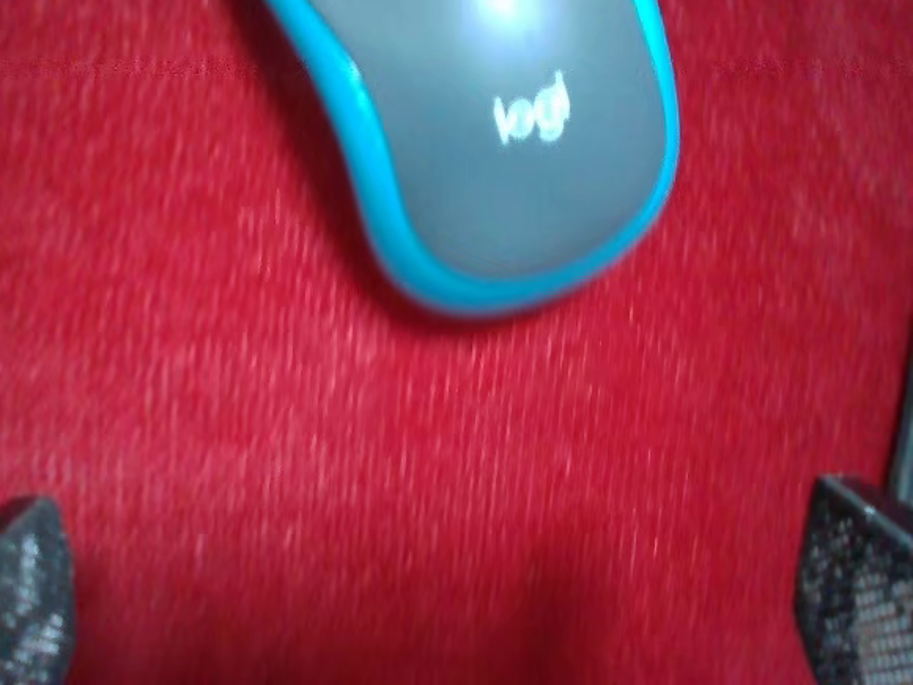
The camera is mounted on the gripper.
(1) What distance lies between the mouse at column 491, row 71 and the tips of the gripper? A rough figure will do.
Solution: roughly 66 mm
